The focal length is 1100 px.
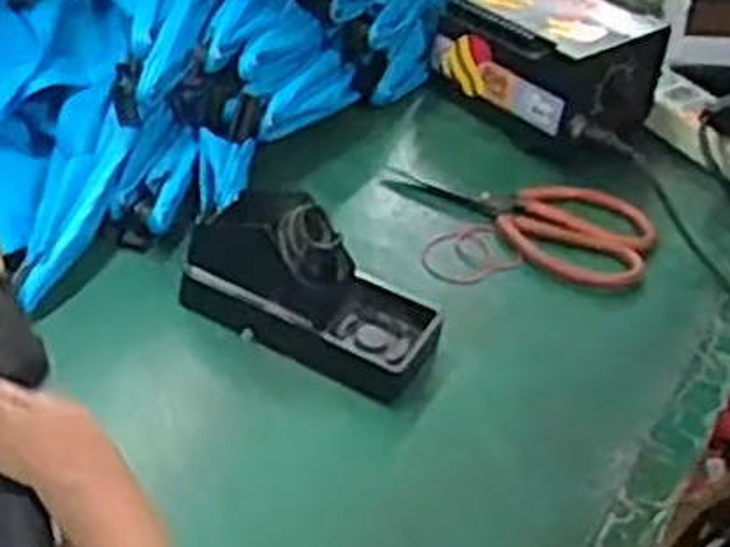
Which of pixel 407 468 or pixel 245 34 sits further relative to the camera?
pixel 245 34

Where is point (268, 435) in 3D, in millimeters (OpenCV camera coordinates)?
(-54, 89, 606)

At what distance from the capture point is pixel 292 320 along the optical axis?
64.4 centimetres

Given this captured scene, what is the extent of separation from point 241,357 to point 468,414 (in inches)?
5.37

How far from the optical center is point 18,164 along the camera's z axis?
719 millimetres

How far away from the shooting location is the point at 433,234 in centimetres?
75.5

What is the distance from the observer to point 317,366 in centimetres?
65.3

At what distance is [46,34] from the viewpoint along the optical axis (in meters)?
0.704

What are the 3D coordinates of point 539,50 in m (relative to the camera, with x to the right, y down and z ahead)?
(0.121, -0.156, 0.785)

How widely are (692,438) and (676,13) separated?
1.177 feet

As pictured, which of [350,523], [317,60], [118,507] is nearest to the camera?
[118,507]

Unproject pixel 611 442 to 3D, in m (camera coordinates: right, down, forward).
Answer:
(0.138, 0.095, 0.637)

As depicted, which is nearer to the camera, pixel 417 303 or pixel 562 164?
pixel 417 303

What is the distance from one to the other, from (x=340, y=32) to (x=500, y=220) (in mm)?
175

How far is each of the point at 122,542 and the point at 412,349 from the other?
48.2 centimetres

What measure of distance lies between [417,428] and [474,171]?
0.287 metres

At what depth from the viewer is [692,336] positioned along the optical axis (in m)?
0.708

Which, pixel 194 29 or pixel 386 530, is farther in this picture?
pixel 194 29

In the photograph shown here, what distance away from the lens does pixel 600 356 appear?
68.4cm

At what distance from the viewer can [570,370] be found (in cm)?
67.2

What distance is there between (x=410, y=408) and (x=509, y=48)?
0.299 meters

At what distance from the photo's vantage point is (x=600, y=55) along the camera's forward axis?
778mm

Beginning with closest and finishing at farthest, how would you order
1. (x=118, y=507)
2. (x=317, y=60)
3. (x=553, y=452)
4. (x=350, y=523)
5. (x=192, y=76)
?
(x=118, y=507)
(x=350, y=523)
(x=553, y=452)
(x=192, y=76)
(x=317, y=60)
